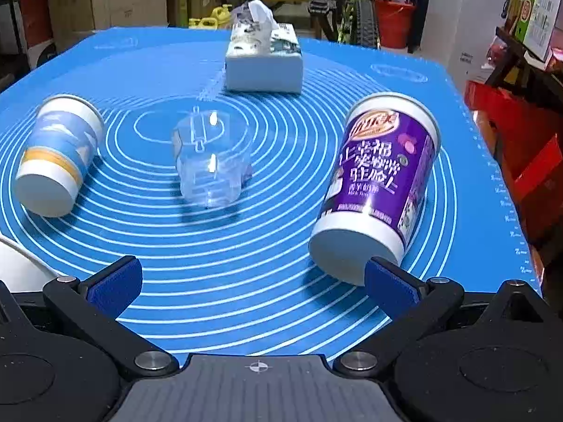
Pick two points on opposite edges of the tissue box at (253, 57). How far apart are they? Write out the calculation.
Real size ~ 8.3 cm
Endpoints: (226, 57), (301, 58)
Size in pixels = sqrt((301 - 226)**2 + (58 - 57)**2) = 75 px
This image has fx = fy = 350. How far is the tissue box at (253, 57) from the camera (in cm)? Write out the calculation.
Distance from the camera = focal length * real size / size in pixels = 350 * 8.3 / 75 = 38.7 cm
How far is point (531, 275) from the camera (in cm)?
20.0
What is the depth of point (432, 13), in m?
1.46
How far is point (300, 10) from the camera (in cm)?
234.8
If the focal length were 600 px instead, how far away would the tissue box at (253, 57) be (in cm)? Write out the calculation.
Distance from the camera = focal length * real size / size in pixels = 600 * 8.3 / 75 = 66.4 cm
